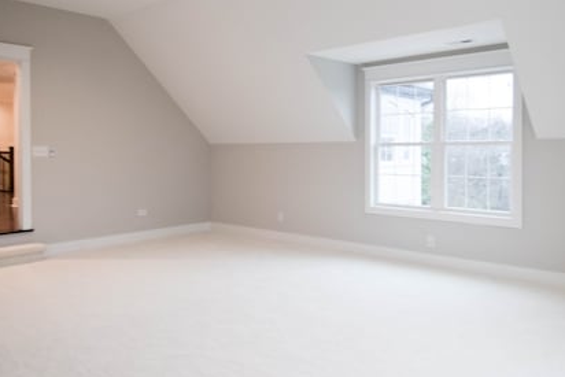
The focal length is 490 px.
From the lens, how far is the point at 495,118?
4.71 m

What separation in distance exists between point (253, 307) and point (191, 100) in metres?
3.84

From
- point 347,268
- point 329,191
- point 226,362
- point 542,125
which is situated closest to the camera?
point 226,362

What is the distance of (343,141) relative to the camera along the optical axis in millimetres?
5982

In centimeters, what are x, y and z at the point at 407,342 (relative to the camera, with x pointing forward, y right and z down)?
(319, 81, 99)

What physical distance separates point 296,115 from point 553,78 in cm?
301

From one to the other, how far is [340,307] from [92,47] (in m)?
4.58

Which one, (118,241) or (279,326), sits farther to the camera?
(118,241)

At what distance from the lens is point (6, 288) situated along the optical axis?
184 inches

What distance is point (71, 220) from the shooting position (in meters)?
6.25

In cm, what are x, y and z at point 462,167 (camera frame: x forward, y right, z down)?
(500, 188, -21)

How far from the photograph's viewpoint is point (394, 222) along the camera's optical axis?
553 cm

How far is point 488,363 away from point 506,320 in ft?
2.60

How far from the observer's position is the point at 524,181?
176 inches

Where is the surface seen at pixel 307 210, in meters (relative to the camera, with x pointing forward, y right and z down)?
(6.43, 0.34, 0.28)

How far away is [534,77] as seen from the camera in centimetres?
392

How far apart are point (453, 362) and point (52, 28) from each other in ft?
18.4

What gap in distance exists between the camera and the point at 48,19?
5909 millimetres

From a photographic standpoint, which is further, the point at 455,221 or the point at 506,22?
the point at 455,221

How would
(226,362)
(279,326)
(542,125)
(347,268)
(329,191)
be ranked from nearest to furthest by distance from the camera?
(226,362), (279,326), (542,125), (347,268), (329,191)

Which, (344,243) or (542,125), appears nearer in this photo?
(542,125)

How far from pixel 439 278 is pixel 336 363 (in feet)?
6.77

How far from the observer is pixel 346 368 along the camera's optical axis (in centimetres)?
285
